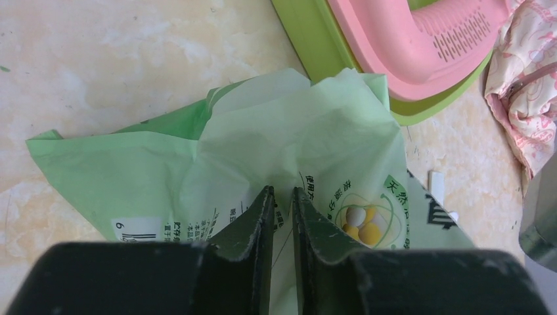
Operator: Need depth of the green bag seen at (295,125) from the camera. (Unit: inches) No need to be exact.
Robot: 6
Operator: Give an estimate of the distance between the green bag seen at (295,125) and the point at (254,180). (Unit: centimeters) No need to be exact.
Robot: 4
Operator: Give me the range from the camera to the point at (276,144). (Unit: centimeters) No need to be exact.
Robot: 15
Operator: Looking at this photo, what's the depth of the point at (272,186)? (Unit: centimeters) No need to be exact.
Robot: 15
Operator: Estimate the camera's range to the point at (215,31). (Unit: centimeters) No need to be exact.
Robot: 24
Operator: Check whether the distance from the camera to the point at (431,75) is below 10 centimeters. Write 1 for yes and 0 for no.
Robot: 0
